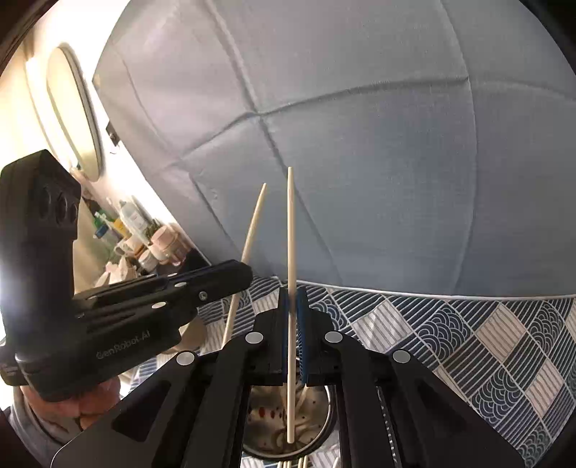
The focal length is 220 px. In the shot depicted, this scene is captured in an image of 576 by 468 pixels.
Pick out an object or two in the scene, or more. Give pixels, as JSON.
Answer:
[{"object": "holder", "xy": [320, 425]}]

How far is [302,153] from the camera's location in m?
0.220

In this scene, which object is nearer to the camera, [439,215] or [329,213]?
[439,215]

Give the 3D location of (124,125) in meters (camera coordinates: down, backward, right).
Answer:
(-0.231, -0.313, -0.330)

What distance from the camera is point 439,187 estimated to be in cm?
17.4

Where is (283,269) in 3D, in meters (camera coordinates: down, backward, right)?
(0.059, -0.426, -0.007)

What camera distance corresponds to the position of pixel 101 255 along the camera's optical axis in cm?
76.2

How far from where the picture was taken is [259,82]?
0.176m

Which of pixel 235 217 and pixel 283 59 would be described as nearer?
pixel 283 59

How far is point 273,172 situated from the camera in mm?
258

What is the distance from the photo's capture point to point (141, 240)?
23.85 inches

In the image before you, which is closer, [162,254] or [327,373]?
[327,373]

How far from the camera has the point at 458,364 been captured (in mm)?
201

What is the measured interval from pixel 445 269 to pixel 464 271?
0.099 feet

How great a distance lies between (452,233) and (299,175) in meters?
0.190

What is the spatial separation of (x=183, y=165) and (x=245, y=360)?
34.7cm

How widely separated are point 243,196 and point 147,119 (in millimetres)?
222

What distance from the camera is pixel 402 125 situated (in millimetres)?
152
